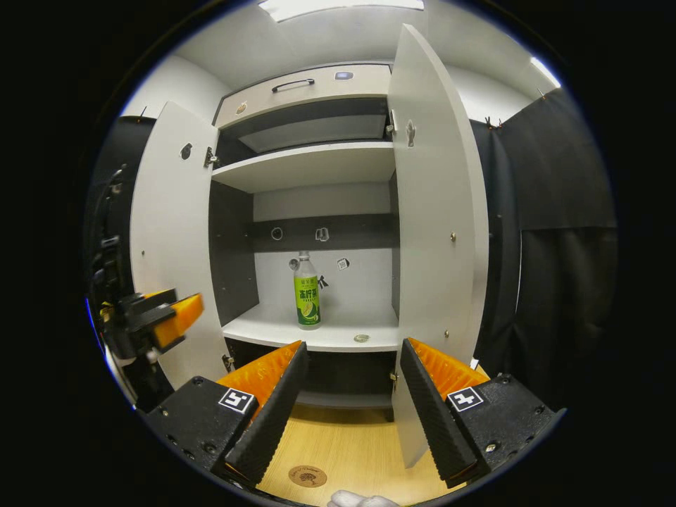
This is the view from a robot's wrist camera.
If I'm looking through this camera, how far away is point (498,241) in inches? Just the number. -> 35.2
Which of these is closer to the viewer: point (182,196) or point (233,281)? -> point (182,196)
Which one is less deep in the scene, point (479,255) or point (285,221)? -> point (479,255)
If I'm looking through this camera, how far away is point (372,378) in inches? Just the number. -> 18.8
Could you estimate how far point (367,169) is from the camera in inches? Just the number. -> 19.6
